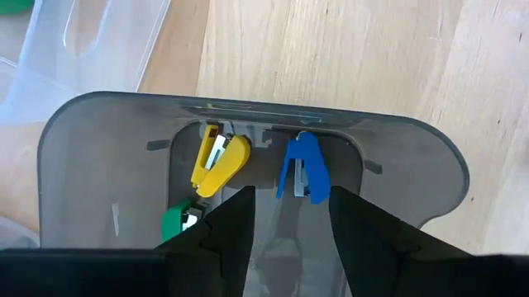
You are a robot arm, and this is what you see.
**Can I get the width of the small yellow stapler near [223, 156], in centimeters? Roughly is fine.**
Probably around 3 cm.

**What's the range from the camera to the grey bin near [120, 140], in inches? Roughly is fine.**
7 in, roughly.

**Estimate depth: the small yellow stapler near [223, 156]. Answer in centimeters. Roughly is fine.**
Its depth is about 16 cm.

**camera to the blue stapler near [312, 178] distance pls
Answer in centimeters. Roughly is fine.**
I'd estimate 15 cm.

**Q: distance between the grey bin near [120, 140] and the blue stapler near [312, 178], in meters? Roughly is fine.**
That's roughly 0.12 m.

